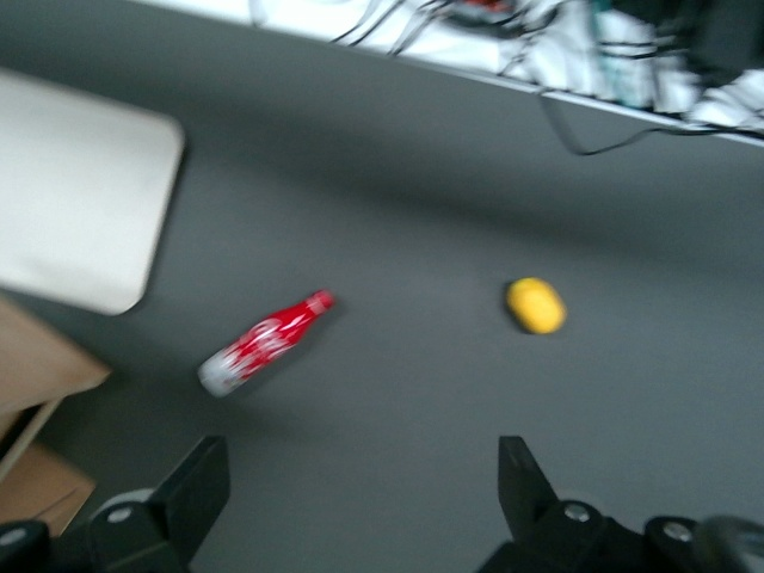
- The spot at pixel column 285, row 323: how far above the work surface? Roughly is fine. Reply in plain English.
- The spot at pixel column 285, row 323 is 4 cm above the work surface.
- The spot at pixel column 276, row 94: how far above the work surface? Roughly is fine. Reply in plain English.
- Measured up from the work surface, the spot at pixel column 276, row 94 is at 0 cm.
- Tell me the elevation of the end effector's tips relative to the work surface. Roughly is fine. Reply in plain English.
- To bring its tips level with the work surface, the hand must descend 48 cm.
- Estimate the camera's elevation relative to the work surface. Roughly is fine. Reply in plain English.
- The lens's height over the work surface is 64 cm.
